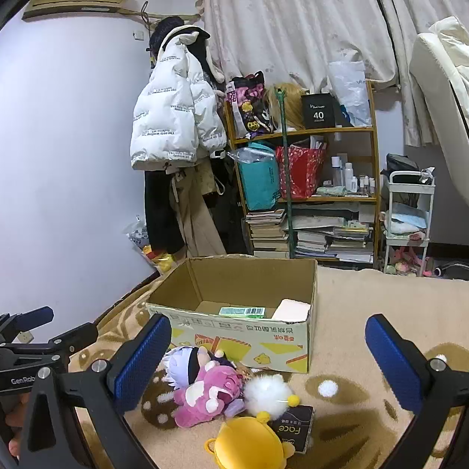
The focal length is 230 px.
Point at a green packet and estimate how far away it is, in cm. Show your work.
Pixel: (242, 310)
Opposite edges: (218, 312), (265, 313)
Size in the image = sqrt((265 - 218)^2 + (313 - 312)^2) = 47 px
Physical size: about 7.6 cm
Distance = focal length * physical size / size in the image = 230 * 7.6 / 47 = 37.2 cm
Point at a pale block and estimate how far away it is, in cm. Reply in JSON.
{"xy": [291, 310], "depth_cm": 34.4}
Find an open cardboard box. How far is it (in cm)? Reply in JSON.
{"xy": [239, 334], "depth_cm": 28.0}
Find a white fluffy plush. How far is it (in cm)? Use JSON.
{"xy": [268, 392], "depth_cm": 24.1}
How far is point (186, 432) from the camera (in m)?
0.23
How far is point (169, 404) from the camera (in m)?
0.27
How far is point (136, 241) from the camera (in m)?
1.12
